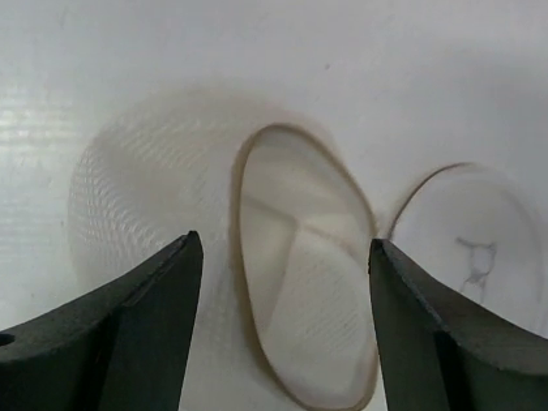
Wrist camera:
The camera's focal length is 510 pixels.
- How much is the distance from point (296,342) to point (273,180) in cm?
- 10.3 cm.
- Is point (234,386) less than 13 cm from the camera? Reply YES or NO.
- NO.
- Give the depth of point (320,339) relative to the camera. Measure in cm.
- 33.1 cm.
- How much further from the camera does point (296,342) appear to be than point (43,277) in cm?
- 4.8 cm.
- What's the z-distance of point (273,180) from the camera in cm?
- 32.1 cm.
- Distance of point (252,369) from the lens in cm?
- 31.6 cm.
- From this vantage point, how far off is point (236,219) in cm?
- 31.3 cm.
